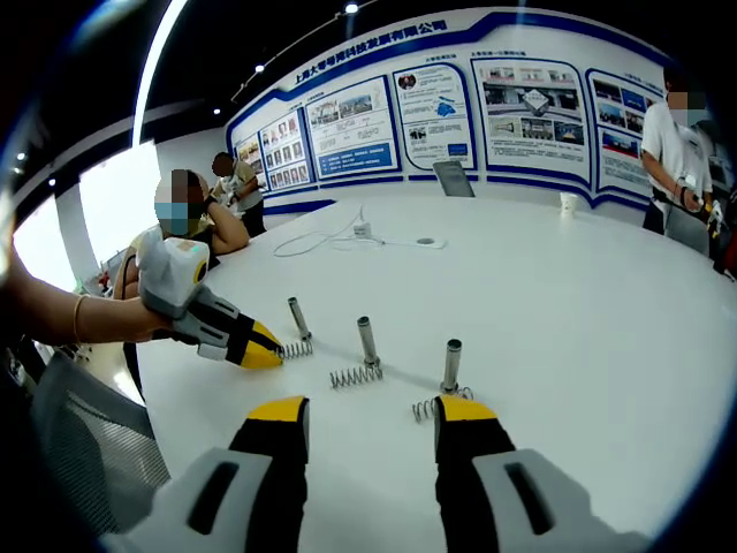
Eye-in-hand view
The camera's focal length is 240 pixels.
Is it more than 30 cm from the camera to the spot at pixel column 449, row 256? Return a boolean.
True
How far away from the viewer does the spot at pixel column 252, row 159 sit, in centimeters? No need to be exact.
I'd estimate 339 cm.
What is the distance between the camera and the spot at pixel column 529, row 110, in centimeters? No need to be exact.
Approximately 124 cm.
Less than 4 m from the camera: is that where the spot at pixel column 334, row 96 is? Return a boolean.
True
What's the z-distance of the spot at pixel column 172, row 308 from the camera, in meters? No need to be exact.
It's 0.17 m away.
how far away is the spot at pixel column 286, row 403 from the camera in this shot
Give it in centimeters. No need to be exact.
The camera is 9 cm from the spot at pixel column 286, row 403.
